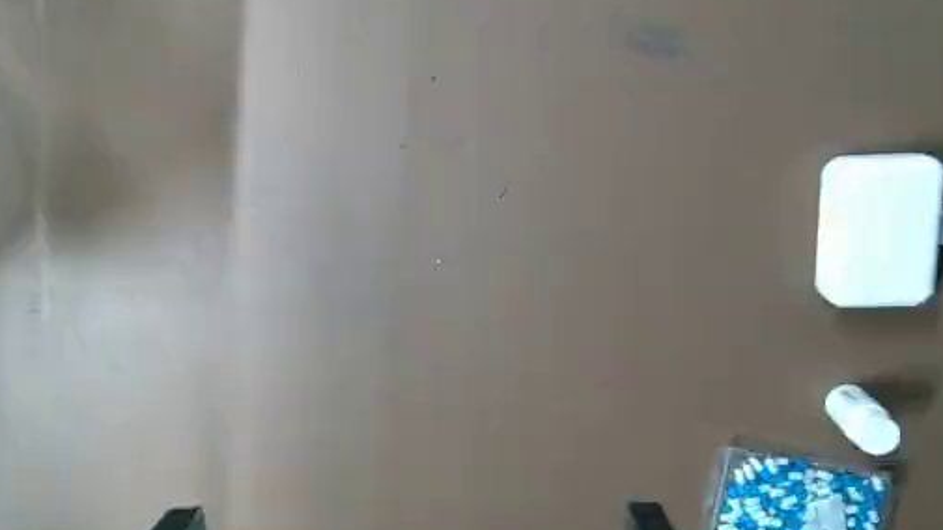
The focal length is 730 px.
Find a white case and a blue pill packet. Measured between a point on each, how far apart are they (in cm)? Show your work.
White case: pixel (884, 230), depth ≈ 50.7 cm
Blue pill packet: pixel (800, 504), depth ≈ 58.6 cm
Gap across the image ≈ 22.2 cm
Depth gap = 58.6 - 50.7 = 7.9 cm
Straight-line distance = √(gap across the image² + depth gap²) = √(22.2² + 7.9²) = 23.6 cm
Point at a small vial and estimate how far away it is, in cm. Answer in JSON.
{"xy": [861, 417], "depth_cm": 53.5}
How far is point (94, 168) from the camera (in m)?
0.58
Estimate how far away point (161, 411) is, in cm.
63.3
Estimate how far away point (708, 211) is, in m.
0.55
